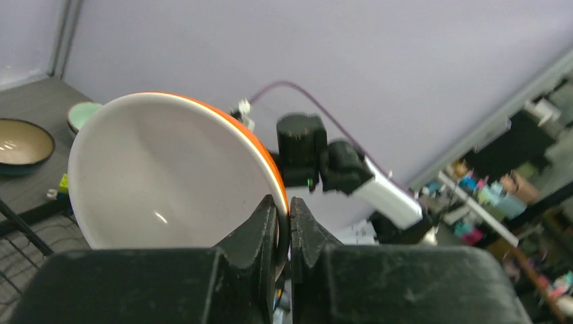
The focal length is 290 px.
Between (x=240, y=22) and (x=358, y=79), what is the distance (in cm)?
31.9

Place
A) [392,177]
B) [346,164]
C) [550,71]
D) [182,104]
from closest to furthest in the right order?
[182,104]
[346,164]
[550,71]
[392,177]

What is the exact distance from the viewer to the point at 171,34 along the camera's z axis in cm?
74.3

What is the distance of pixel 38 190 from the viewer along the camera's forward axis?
571mm

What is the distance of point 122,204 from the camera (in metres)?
0.17

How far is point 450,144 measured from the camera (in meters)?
0.74

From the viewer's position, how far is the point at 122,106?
135 millimetres

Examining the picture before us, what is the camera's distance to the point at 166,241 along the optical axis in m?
0.18

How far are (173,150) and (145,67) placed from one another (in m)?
0.75

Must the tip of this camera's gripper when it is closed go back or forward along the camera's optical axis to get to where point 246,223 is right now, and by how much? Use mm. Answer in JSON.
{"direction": "back", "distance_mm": 51}

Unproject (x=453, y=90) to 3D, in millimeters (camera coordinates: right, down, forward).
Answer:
(395, -175, 686)

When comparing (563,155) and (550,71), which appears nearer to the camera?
(550,71)

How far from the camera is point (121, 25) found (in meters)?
0.75

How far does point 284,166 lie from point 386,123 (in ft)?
1.37

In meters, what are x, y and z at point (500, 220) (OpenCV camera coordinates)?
(1.793, 0.473, 2.419)

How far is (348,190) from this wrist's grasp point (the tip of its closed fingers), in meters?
0.33

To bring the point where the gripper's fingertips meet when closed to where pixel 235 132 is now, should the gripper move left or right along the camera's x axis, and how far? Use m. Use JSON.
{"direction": "left", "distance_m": 0.019}

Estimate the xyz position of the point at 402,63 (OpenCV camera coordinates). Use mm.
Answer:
(273, -236, 683)

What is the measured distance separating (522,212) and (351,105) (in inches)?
95.42

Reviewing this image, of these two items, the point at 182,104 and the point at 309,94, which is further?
the point at 309,94

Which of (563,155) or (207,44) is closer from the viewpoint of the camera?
(207,44)

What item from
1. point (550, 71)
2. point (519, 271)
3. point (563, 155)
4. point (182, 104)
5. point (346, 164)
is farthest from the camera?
point (563, 155)

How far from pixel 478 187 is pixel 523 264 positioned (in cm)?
62.4

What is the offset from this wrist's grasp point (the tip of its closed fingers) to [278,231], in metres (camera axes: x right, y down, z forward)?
(0.000, 0.003, -0.058)

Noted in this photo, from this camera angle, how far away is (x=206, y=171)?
0.18 m

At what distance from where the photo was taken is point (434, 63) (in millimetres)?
670

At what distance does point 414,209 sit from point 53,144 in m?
0.73
